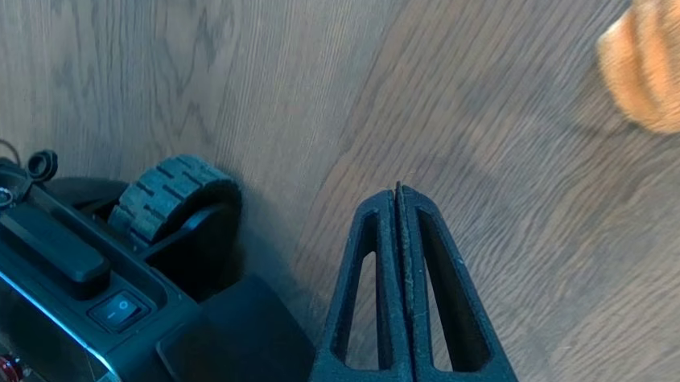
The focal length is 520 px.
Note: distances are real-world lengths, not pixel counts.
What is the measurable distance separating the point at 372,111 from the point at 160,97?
25.4 centimetres

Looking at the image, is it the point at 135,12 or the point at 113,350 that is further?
the point at 135,12

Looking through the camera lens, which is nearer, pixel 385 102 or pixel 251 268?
pixel 385 102

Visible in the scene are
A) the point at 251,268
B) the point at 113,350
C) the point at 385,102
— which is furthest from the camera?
the point at 251,268

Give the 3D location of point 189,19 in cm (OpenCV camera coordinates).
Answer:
(-14.4, -16.4, 51.2)

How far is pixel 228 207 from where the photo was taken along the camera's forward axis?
514 millimetres

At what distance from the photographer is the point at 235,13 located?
482mm

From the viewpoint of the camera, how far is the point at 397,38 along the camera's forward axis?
1.349ft

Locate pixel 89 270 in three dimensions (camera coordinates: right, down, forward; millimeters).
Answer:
(-178, 57, 368)

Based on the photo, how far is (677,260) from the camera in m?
0.35

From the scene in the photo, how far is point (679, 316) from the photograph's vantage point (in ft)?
1.19

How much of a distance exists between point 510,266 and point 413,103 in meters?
0.16

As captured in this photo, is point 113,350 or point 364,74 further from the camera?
point 364,74

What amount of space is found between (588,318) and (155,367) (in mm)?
327

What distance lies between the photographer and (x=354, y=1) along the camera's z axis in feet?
1.38

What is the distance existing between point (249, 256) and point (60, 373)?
24.5 centimetres

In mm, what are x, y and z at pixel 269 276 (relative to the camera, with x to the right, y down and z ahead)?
(-78, 95, 575)

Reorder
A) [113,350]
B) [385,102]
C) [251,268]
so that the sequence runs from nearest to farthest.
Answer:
[113,350] → [385,102] → [251,268]

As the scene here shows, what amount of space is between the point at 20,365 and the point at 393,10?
0.40 meters

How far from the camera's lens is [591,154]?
0.36m

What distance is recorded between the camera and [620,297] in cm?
38.3

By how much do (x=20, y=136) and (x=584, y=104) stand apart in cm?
72.3

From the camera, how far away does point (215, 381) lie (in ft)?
1.21
